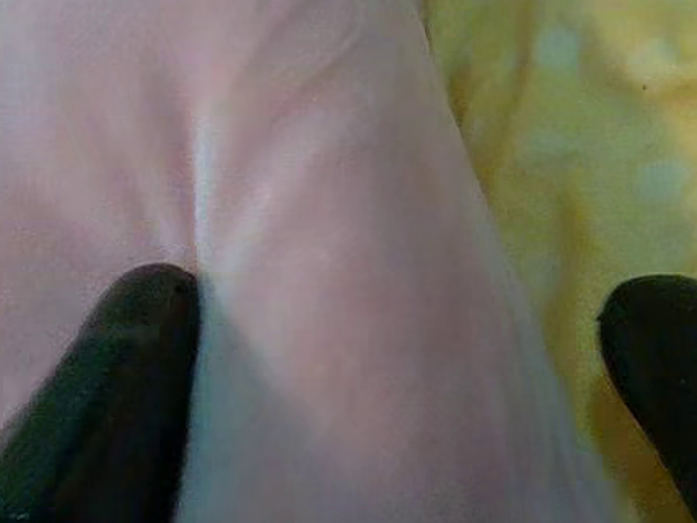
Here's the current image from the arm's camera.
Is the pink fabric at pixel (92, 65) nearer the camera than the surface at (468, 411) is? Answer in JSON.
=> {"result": false}
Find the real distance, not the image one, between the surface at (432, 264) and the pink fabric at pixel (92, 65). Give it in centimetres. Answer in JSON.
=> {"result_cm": 7.2}
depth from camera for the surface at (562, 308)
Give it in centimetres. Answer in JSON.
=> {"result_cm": 12.2}
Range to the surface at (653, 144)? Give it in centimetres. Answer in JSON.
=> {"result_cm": 13.9}
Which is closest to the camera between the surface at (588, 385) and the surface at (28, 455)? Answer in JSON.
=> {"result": "surface at (28, 455)"}
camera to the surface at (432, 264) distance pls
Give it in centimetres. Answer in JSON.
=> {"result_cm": 8.9}
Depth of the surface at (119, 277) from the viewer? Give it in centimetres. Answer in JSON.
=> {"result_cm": 9.7}
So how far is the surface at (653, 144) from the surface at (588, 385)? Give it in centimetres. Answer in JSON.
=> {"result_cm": 6.2}
